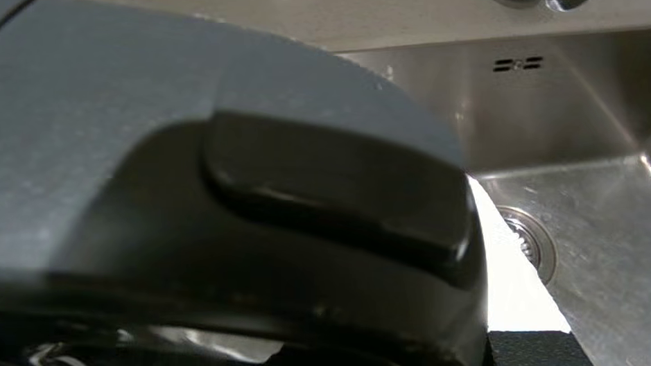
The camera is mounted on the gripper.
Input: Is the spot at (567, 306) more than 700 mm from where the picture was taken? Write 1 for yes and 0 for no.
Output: 0
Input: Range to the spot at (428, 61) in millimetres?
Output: Roughly 425 mm from the viewpoint.
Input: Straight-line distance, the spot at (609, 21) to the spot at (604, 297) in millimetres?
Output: approx 298 mm
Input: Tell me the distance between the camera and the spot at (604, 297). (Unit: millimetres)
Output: 488 mm, roughly.
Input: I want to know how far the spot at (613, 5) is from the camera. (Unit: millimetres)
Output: It's 430 mm away.
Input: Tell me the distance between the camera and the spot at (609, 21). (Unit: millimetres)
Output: About 422 mm.
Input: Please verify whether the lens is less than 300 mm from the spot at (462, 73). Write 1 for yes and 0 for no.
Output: 0
